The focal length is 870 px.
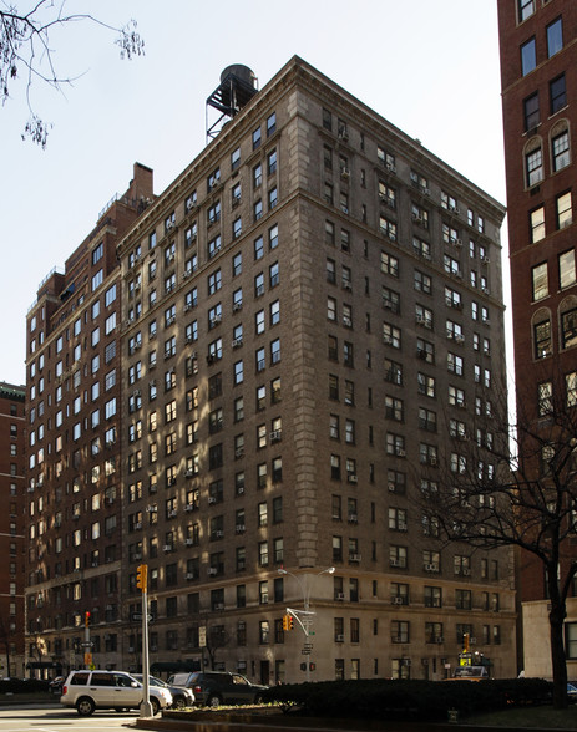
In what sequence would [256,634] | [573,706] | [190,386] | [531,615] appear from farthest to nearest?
[190,386] → [256,634] → [531,615] → [573,706]

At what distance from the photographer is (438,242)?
3148 inches

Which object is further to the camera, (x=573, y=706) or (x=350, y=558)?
(x=350, y=558)

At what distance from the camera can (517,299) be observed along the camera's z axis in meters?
47.2

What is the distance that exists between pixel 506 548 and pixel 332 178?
121ft

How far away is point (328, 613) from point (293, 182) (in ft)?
106

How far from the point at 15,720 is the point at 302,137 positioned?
1895 inches

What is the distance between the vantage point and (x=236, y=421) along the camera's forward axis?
224ft

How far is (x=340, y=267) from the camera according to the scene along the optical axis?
67991 mm

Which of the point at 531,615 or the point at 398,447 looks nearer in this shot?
the point at 531,615

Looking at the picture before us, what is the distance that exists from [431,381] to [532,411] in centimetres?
4372

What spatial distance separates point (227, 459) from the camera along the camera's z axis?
68188 millimetres

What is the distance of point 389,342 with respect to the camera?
71044mm

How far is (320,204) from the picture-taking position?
220ft

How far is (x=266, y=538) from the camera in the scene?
205 ft

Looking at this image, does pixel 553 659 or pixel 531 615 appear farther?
pixel 531 615

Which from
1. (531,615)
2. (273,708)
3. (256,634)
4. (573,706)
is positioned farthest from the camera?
(256,634)

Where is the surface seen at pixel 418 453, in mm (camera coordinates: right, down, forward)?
(10589, 7187, 70813)

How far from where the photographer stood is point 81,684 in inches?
1455

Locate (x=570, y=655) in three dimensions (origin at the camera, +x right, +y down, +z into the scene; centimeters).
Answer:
(1374, 1414, 4206)

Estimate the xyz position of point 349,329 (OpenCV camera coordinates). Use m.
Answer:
(4.72, -2.83, 67.26)

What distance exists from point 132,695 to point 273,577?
24.8 metres

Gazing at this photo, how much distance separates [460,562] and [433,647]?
8424mm
